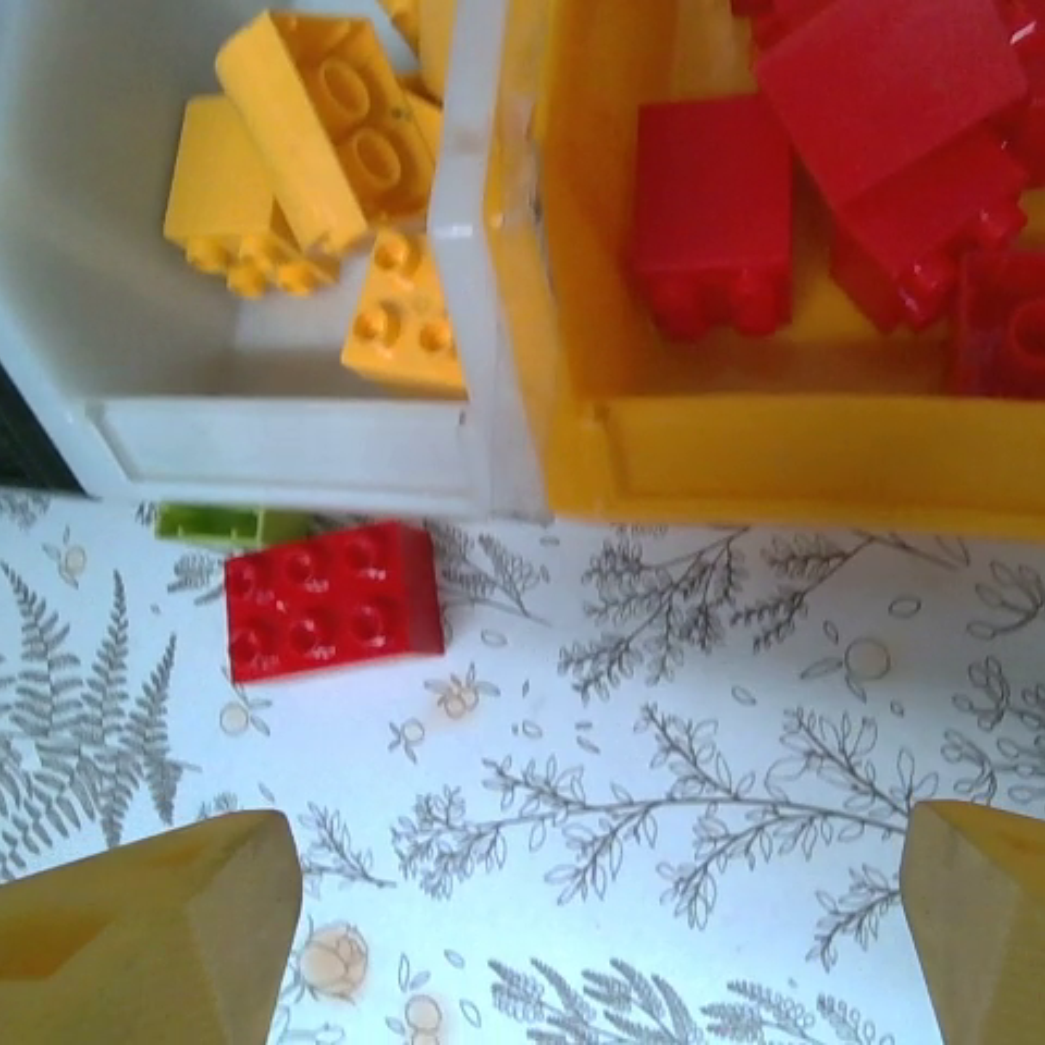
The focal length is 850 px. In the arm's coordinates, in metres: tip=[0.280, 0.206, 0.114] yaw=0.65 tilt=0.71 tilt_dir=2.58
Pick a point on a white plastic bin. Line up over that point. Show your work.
White plastic bin: pixel (262, 429)
Spot straight below the gripper: (727, 778)
Error right in the image ≈ -0.092 m
Error up in the image ≈ 0.076 m
Image right, in the arm's axes = (cos(yaw), sin(yaw)) = (cos(0.65), sin(0.65)) = (0.796, 0.605)
Image up, in the arm's axes = (-sin(yaw), cos(yaw)) = (-0.605, 0.796)
Move = error right × image right + error up × image up = -0.092 × (0.796, 0.605) + 0.076 × (-0.605, 0.796) = (-0.119, 0.005) m
Target = tip + move = (0.280, 0.206) + (-0.119, 0.005) = (0.161, 0.211) m
Distance to move = √((-0.119)² + 0.005²) = 0.119 m
Lined up before moving (within 0.02 m)? 0.119 ≥ 0.02, so no
